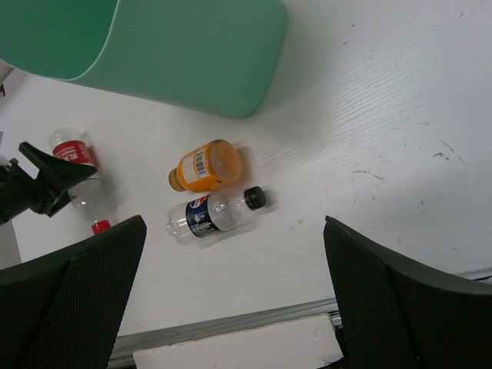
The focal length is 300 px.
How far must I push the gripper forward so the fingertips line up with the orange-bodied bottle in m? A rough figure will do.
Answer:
0.19 m.
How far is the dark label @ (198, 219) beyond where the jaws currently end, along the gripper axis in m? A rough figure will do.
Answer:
0.15 m.
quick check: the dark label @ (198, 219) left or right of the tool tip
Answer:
Left.
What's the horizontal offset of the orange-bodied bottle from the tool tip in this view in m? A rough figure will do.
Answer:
Left by 0.04 m.
